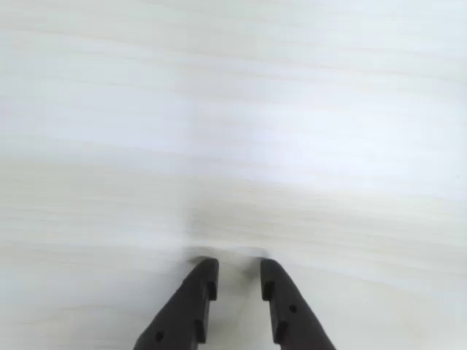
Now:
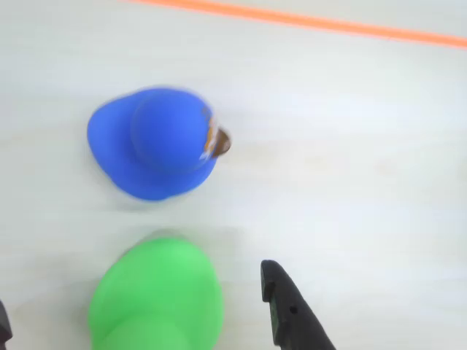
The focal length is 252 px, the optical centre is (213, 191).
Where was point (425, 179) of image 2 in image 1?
out of view
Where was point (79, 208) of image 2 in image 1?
out of view
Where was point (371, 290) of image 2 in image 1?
out of view
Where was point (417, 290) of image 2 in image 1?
out of view
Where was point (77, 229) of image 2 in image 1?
out of view
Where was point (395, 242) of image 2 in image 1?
out of view
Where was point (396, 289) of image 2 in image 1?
out of view
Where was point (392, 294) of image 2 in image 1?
out of view
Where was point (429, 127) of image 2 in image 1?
out of view
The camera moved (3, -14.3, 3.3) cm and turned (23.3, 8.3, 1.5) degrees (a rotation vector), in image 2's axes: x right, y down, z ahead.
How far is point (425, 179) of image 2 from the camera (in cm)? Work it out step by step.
Match in image 1: out of view, so can't triangulate
Depth by eye ≈ 15.5 cm
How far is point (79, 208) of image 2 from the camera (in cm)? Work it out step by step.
Match in image 1: out of view, so can't triangulate
Depth by eye ≈ 12.5 cm
